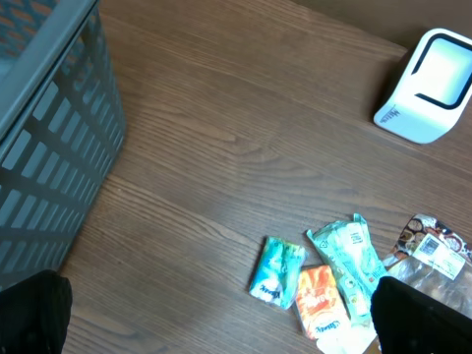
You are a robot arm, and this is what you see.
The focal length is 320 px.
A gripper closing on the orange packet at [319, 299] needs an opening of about 51 millimetres.
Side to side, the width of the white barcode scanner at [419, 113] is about 88 millimetres.
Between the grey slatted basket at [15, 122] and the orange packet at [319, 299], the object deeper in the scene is the orange packet.
